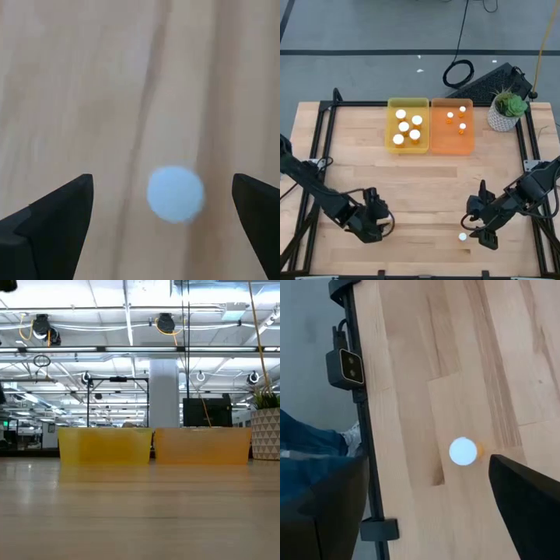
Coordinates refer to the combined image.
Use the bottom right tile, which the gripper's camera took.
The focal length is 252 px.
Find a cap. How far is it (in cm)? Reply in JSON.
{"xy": [463, 451], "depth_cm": 23.8}
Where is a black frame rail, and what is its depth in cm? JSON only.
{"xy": [358, 403], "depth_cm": 37.0}
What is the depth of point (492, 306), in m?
0.297
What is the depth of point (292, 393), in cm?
154.2
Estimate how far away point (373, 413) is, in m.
0.356
